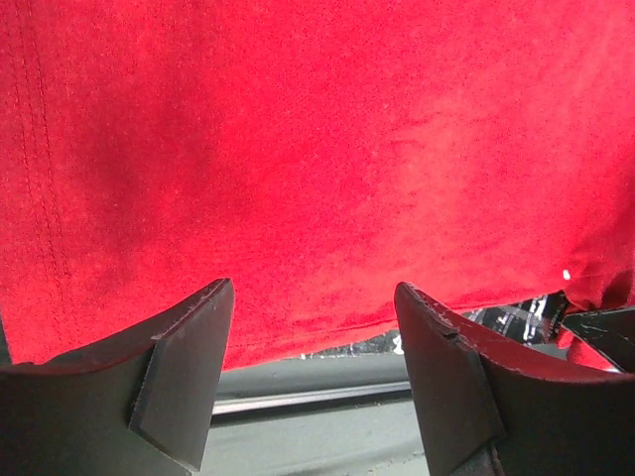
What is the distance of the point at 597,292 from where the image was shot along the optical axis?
0.343 m

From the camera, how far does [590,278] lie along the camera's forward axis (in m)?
0.342

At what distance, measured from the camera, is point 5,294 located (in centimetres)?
15.0

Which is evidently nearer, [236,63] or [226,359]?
[236,63]

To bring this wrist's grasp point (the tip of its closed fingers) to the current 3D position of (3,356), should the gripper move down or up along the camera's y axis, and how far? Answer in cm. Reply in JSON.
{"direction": "down", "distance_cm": 2.8}

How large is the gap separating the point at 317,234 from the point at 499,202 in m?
0.143

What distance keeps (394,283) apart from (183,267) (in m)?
0.131

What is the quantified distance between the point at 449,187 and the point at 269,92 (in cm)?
13.0

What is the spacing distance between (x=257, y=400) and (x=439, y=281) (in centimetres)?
14.3

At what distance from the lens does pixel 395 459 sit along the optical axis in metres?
0.313

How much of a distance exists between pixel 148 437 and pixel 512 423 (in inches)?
2.65

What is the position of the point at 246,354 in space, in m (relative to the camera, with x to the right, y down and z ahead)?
(-0.040, 0.062, 0.211)

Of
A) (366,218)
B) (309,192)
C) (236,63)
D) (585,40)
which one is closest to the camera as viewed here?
(236,63)

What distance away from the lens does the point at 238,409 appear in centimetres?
22.9

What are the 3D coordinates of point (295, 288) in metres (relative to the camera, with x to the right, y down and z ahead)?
(-0.013, 0.026, 0.214)

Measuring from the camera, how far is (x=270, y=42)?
16.5cm

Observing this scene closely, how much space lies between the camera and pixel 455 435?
0.286 feet

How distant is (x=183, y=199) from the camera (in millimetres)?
170

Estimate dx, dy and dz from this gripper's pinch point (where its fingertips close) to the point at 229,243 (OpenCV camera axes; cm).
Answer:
(-4.1, -1.8, 3.8)

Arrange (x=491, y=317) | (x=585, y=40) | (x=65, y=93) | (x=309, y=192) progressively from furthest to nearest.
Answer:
(x=491, y=317) → (x=585, y=40) → (x=309, y=192) → (x=65, y=93)

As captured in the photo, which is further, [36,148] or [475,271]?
[475,271]

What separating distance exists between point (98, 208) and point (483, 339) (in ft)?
0.487

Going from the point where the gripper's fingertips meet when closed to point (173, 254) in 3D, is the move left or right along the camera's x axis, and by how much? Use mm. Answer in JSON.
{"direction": "left", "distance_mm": 65}

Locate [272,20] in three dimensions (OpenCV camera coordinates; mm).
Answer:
(-20, -94, 162)

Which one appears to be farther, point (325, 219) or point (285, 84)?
point (325, 219)

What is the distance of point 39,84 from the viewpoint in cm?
13.4

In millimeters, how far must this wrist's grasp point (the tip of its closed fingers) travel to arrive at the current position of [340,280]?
79
